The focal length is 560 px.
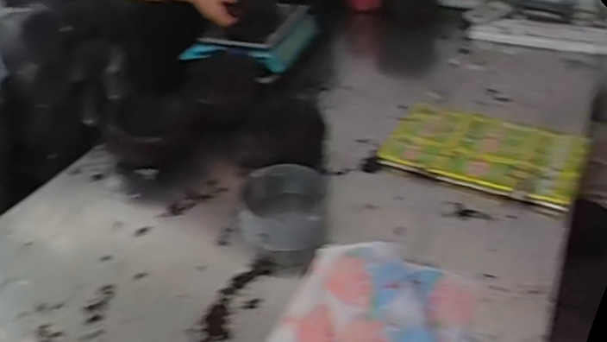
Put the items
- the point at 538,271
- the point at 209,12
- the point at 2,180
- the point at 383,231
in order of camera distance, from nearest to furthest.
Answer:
the point at 538,271
the point at 383,231
the point at 209,12
the point at 2,180

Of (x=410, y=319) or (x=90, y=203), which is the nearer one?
(x=410, y=319)

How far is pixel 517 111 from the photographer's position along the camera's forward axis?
1554 mm

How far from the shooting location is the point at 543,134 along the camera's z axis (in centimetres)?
134.2

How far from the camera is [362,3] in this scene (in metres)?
1.915

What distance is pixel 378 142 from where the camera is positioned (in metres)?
1.445

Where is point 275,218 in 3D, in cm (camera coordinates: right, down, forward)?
(-6.0, 10.2, 120.2)

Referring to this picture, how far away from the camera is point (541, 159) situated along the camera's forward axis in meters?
1.259

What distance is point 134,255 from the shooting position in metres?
1.188

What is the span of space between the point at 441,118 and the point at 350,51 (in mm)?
609

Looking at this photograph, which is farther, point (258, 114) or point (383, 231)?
point (258, 114)

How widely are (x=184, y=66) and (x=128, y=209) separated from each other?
0.523 meters

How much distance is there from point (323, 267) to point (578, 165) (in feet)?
2.080

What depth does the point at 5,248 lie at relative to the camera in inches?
48.62

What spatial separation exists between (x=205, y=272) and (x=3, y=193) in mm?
1310

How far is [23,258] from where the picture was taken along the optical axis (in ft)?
4.064

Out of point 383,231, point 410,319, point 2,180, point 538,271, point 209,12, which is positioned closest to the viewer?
point 410,319

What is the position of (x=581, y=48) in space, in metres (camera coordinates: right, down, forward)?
(0.818, -0.359, 1.658)

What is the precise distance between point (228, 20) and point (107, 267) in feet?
2.615

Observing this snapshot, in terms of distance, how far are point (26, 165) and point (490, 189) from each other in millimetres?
1652

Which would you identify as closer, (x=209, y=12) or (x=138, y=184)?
(x=138, y=184)

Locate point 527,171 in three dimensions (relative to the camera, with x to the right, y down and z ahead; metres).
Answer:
(0.492, 0.001, 1.238)

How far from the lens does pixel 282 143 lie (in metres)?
1.433
